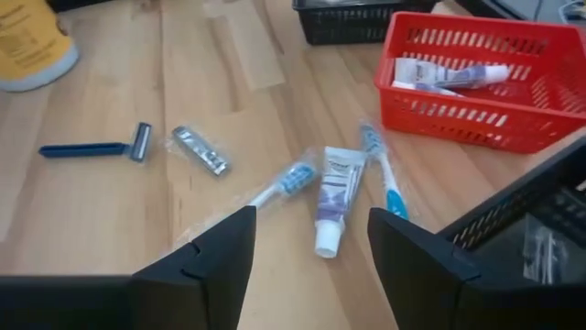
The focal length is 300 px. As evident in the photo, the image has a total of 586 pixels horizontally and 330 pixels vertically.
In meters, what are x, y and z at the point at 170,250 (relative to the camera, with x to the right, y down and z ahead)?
(-0.092, 0.065, 0.227)

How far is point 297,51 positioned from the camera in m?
0.36

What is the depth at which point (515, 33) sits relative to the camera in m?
0.26

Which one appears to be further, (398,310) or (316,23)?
(316,23)

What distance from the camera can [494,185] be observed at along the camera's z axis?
0.23 m

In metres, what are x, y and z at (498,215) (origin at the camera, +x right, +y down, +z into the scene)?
(0.128, 0.031, 0.181)

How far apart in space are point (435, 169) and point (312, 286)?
0.455 feet

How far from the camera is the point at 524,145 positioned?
0.23 metres

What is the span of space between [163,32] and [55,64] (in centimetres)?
13.6

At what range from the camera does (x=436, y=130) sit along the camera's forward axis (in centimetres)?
25.3

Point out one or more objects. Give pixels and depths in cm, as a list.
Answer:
- wrapped toothbrush (282, 184): 23.6 cm
- blue razor (90, 148): 29.0 cm
- silvery sachet (200, 151): 26.8 cm

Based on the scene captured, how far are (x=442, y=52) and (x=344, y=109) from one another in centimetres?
11.2

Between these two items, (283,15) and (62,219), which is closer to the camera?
(62,219)

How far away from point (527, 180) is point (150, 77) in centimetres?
37.4

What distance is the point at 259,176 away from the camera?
0.26 meters

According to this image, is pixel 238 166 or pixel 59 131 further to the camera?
pixel 59 131

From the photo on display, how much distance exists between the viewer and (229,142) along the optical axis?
0.28 m

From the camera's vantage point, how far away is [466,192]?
0.759 feet
